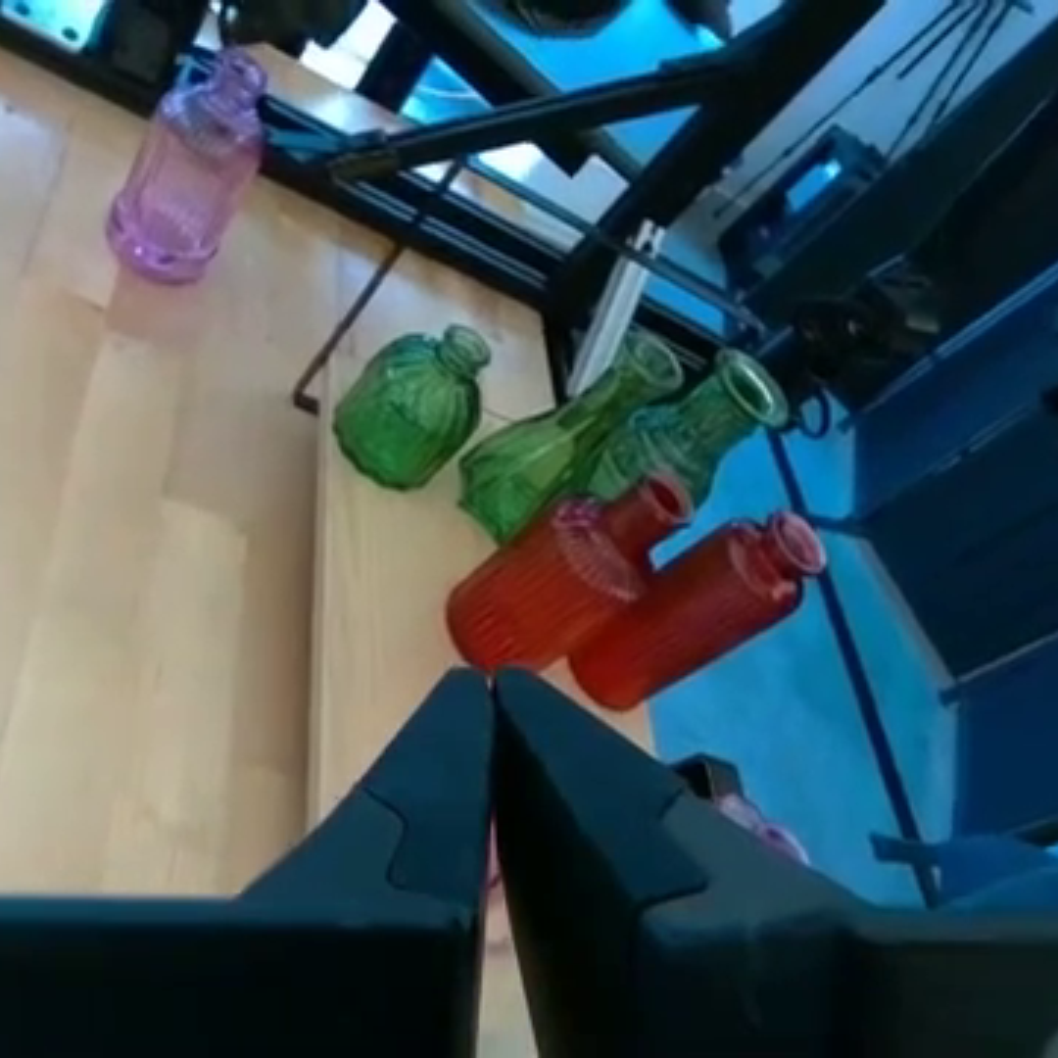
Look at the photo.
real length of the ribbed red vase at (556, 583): 9.3 cm
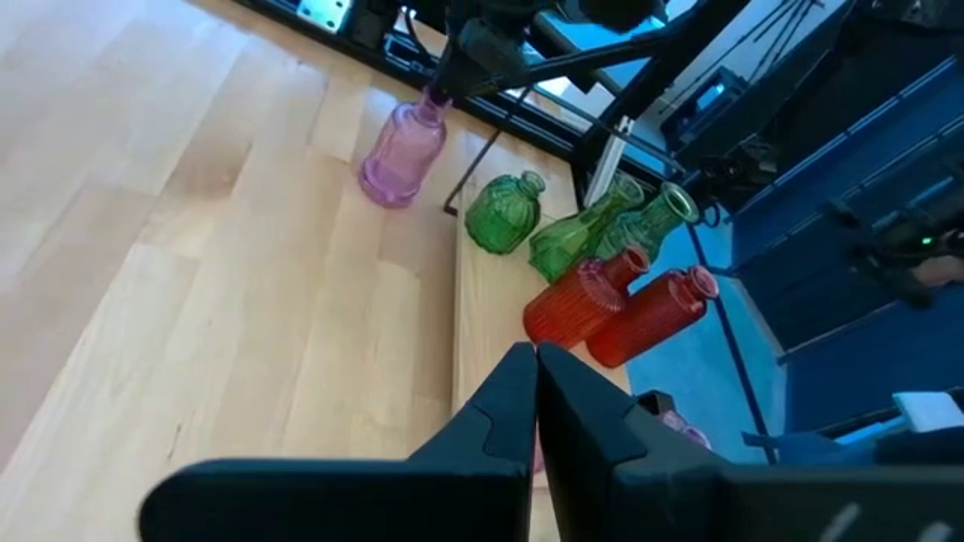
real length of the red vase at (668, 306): 13.7 cm
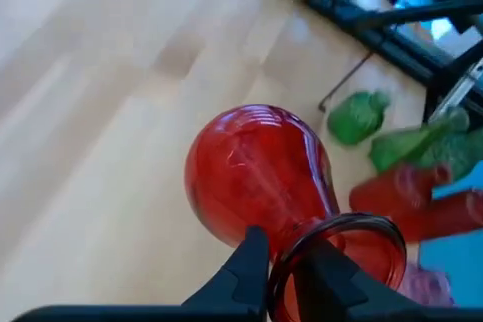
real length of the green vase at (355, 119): 8.6 cm
